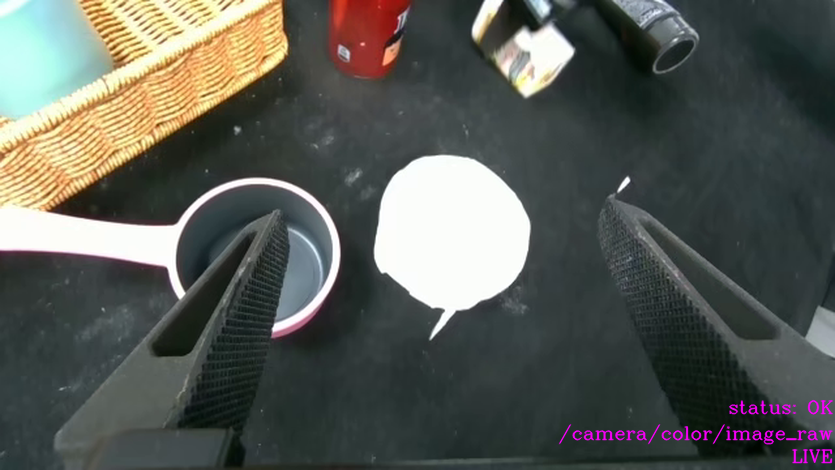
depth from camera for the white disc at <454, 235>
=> 10.9 inches.
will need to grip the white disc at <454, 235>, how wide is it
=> 4.1 inches.
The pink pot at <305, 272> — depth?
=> 10.9 inches.
